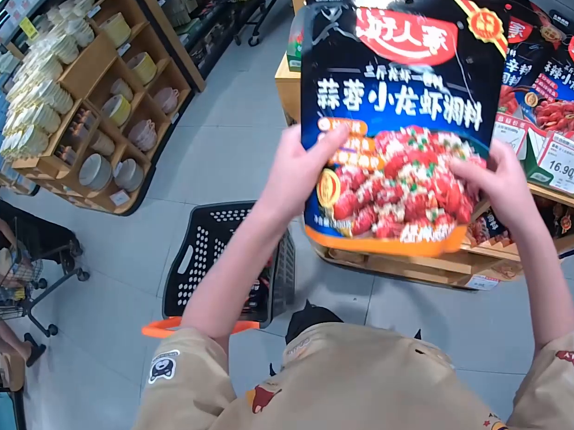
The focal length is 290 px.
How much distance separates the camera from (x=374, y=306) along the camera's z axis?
1326 millimetres

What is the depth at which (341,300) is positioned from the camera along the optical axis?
1367 mm

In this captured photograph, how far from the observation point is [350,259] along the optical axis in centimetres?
134.5

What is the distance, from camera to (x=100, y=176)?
1.531 metres

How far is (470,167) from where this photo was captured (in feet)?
0.719

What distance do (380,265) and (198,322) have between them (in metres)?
1.125

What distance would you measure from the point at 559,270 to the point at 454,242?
0.442 feet

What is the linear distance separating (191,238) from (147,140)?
1.274 meters

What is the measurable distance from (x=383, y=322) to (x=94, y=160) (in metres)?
1.999

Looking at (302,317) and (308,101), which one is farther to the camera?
(302,317)

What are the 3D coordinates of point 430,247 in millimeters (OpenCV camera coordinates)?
(141, 30, 255)

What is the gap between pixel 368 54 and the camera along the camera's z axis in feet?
0.684

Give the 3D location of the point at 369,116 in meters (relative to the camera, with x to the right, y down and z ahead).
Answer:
(0.068, -0.087, 0.229)

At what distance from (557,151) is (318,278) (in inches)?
50.07

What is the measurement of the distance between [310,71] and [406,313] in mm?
1398

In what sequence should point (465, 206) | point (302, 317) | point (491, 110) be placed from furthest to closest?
point (302, 317) > point (465, 206) > point (491, 110)

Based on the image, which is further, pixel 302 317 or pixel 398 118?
pixel 302 317

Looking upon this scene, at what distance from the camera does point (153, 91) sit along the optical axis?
194.3 cm

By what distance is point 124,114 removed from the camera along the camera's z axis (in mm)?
1581

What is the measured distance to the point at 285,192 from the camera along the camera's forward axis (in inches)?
9.99

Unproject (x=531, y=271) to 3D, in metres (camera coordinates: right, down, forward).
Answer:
(0.265, 0.053, 0.222)

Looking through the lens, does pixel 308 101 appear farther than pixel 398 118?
Yes

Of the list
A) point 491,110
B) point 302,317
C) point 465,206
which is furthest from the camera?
point 302,317
